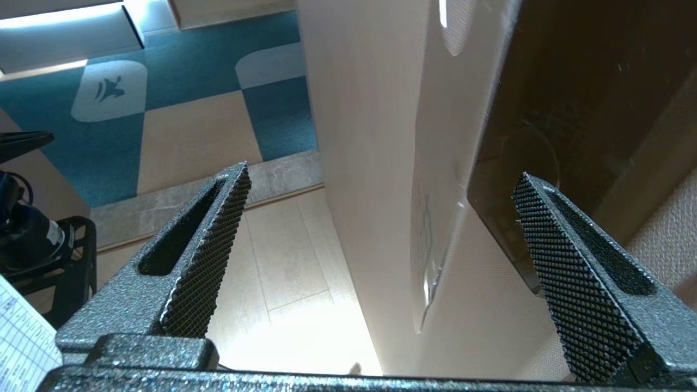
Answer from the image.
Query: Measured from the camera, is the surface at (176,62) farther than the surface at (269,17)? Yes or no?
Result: no
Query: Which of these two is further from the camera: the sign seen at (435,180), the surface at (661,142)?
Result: The sign seen at (435,180), I'd say.
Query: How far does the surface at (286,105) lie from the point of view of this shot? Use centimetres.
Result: That's 182.5 cm.
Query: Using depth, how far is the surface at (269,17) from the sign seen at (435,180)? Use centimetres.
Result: I'd say 281.0 cm.
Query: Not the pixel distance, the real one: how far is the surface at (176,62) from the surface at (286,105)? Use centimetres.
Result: Just about 94.2 cm.
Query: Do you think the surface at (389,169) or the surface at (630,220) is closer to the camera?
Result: It looks like the surface at (630,220) is nearer.
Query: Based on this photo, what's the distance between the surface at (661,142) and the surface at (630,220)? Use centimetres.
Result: Just about 3.4 cm.
